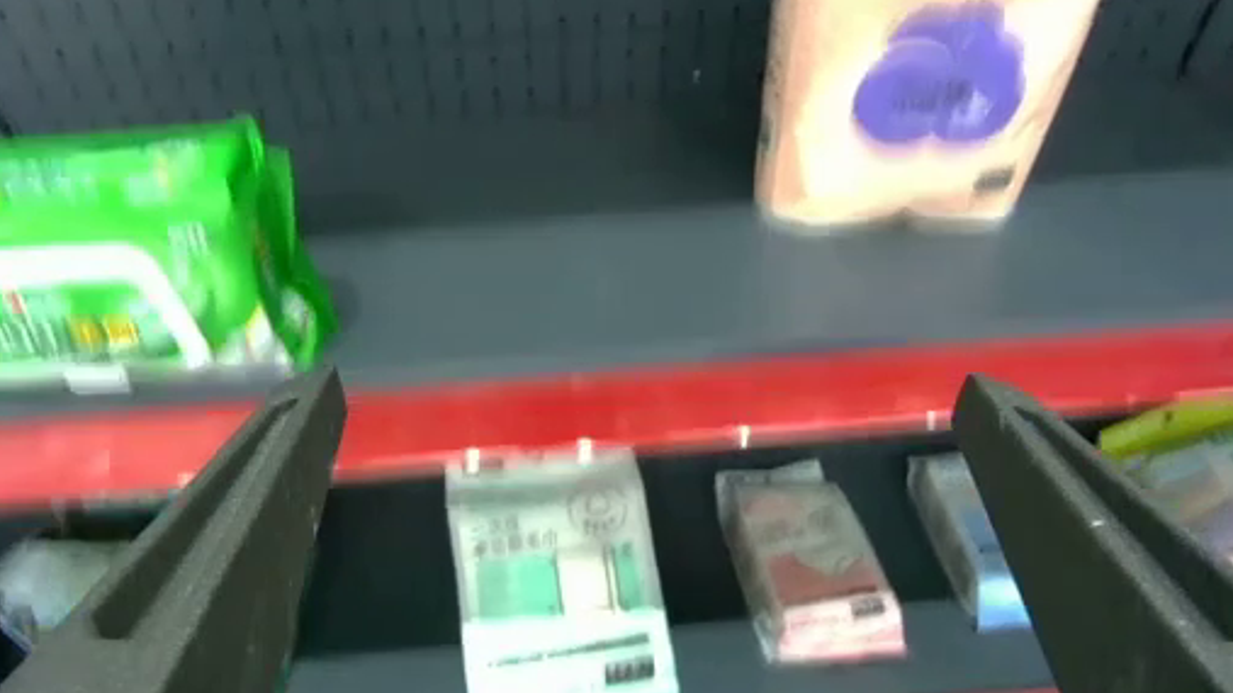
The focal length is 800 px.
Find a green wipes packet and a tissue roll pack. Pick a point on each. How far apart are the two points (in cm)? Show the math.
Green wipes packet: at (86, 261), depth ≈ 34.0 cm
Tissue roll pack: at (918, 71), depth ≈ 39.3 cm
Offset across the image ≈ 39.2 cm
Depth offset = 39.3 − 34.0 = 5.3 cm
Straight-line distance = √(offset across the image² + depth offset²) = √(39.2² + 5.3²) = 39.6 cm
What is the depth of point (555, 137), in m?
0.577
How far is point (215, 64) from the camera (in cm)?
57.5
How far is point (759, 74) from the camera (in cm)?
60.4
